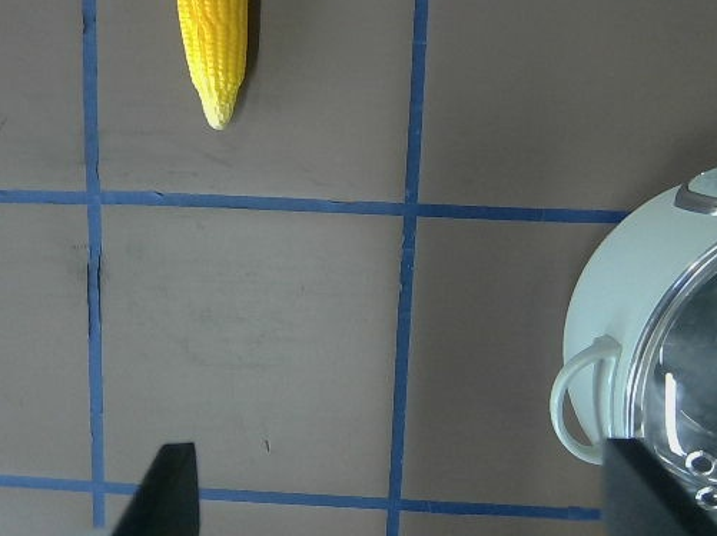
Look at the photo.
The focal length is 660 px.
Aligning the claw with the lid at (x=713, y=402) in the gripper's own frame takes 23 cm right and 9 cm down.
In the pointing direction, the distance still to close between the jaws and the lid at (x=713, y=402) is 27 cm.
